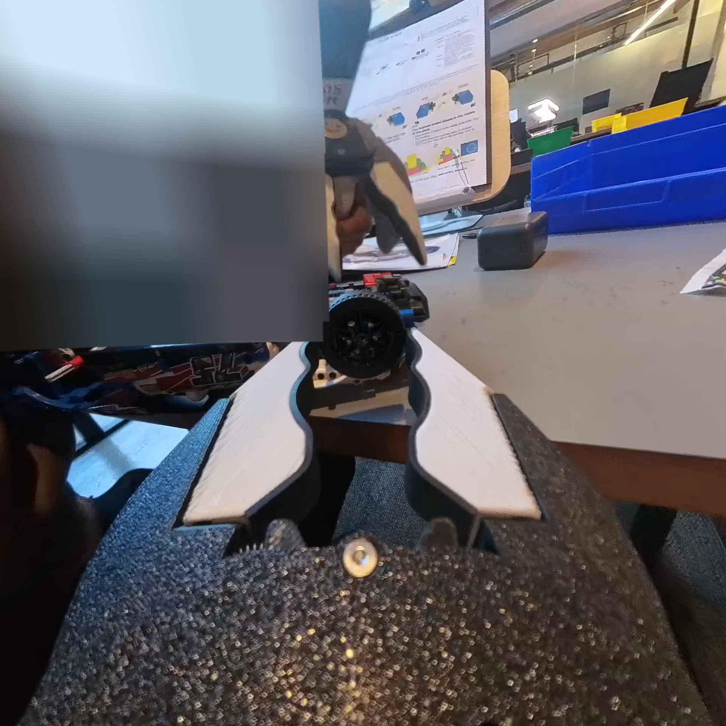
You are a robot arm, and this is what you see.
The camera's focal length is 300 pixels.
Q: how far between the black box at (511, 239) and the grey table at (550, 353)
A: Just about 19.5 cm.
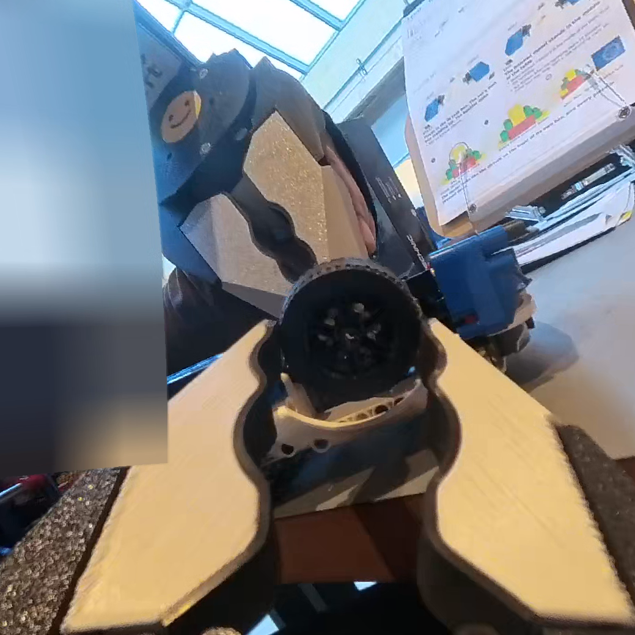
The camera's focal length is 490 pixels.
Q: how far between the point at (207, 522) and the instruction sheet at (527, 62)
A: Just about 73.2 cm.
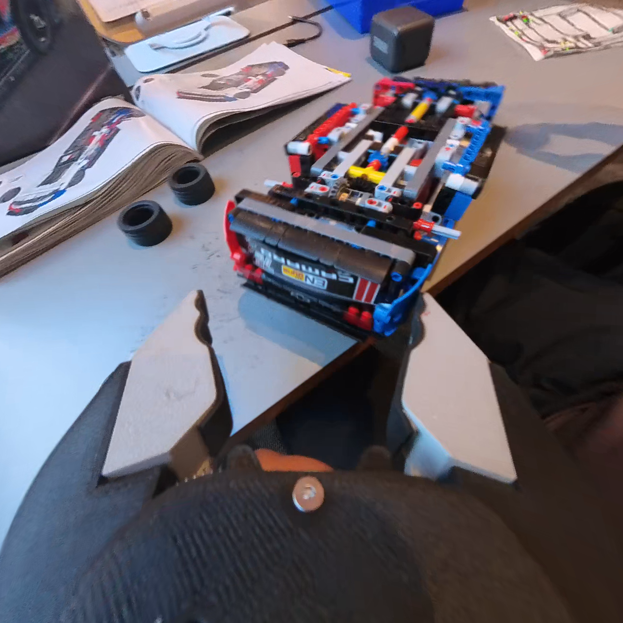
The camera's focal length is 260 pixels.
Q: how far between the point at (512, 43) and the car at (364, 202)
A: Just about 47.0 cm.
